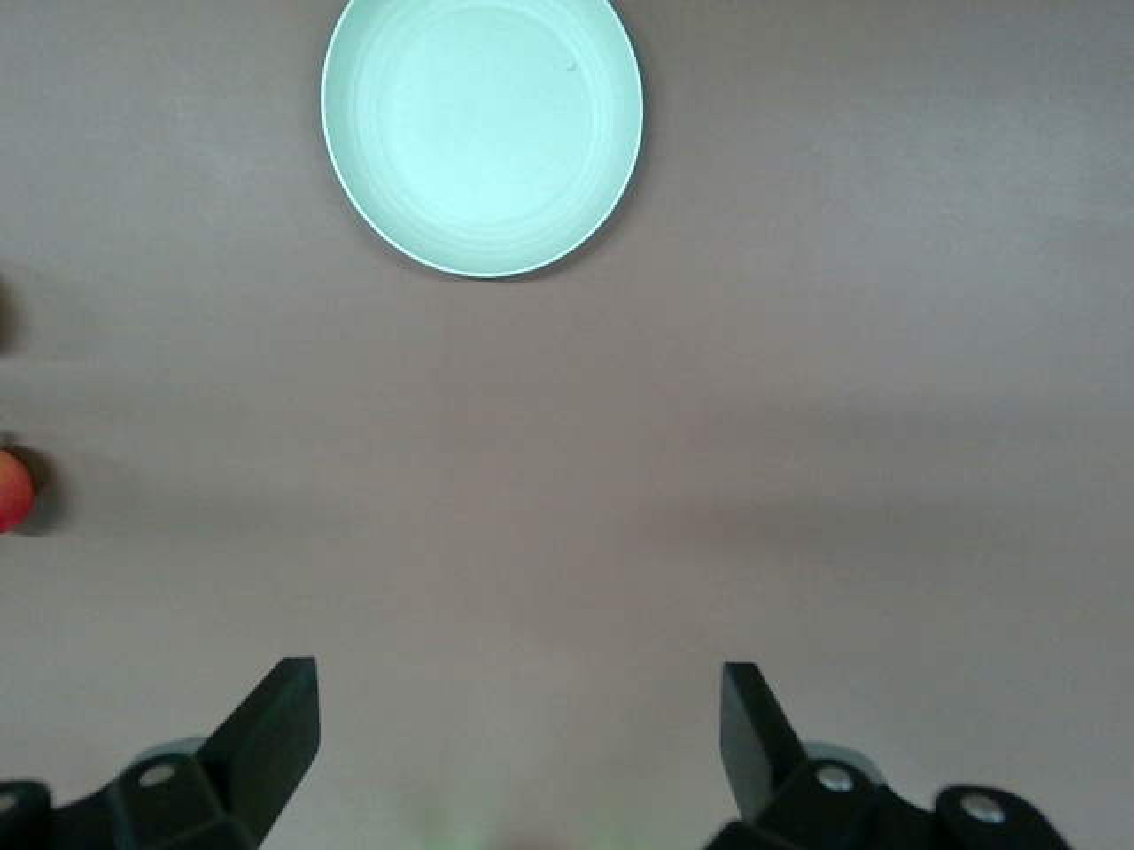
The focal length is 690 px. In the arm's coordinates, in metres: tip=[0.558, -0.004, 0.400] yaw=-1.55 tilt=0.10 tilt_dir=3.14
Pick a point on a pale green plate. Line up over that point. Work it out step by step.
Pale green plate: pixel (482, 119)
Spot straight below the gripper: (554, 393)
Offset right in the image ≈ -0.051 m
Offset up in the image ≈ 0.207 m
Image right, in the arm's axes = (cos(yaw), sin(yaw)) = (cos(-1.55), sin(-1.55)) = (0.021, -1.000)
Image up, in the arm's axes = (-sin(yaw), cos(yaw)) = (1.000, 0.021)
Move = offset right × image right + offset up × image up = -0.051 × (0.021, -1.000) + 0.207 × (1.000, 0.021) = (0.206, 0.055) m
Goal = tip + move = (0.558, -0.004) + (0.206, 0.055) = (0.764, 0.051) m
Length of the move = √(0.206² + 0.055²) = 0.213 m
Lined up already (within 0.02 m)? 0.213 ≥ 0.02, so no
